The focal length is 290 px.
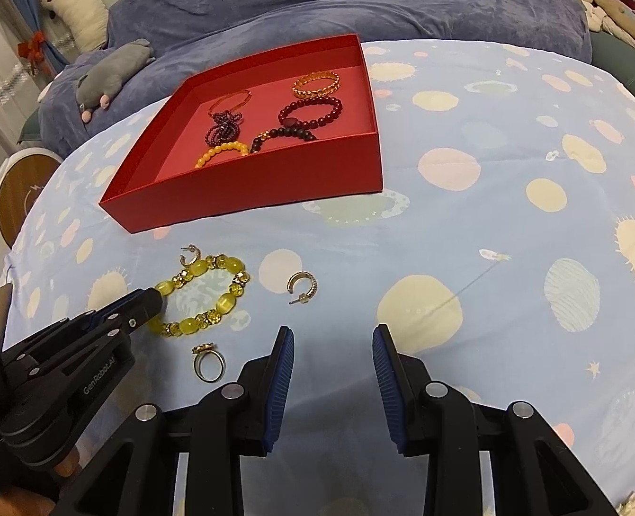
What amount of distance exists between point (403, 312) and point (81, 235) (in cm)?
37.8

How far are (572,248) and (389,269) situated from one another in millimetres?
130

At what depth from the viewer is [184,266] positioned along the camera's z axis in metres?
0.207

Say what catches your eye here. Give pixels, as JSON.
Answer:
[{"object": "bracelet", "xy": [197, 270]}, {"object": "gold ring", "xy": [208, 362]}]

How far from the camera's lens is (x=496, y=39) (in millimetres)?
578

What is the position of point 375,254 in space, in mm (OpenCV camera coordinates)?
(35, -2, 175)

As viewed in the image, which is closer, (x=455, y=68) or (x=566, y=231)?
(x=566, y=231)

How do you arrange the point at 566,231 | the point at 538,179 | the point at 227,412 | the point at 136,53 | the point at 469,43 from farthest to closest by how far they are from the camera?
the point at 136,53
the point at 469,43
the point at 538,179
the point at 566,231
the point at 227,412

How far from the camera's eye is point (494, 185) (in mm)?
180

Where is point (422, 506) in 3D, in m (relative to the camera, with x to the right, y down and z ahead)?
(0.049, 0.119, 0.096)

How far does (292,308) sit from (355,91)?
246 mm

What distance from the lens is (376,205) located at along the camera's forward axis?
7.63 inches

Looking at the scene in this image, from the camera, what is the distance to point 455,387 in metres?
0.124

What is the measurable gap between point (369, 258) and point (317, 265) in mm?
32

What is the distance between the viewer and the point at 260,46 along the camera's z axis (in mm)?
707

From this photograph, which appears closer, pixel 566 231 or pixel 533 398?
pixel 533 398

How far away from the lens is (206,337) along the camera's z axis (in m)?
0.173

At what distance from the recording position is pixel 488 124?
215 millimetres
